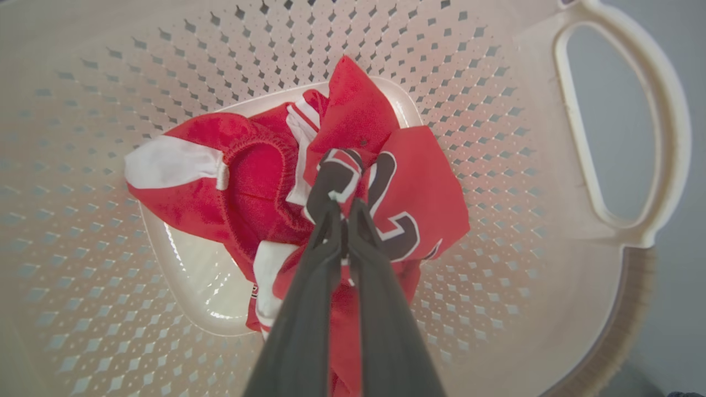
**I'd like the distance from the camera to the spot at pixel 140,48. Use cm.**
13.0 centimeters.

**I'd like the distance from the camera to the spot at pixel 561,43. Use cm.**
13.8 centimeters.

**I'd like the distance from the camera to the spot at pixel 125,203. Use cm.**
18.6 centimeters.

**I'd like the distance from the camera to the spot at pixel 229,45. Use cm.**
15.3 centimeters.

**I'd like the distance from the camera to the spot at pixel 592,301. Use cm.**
14.7 centimeters.

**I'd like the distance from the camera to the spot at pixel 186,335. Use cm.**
20.2 centimeters.

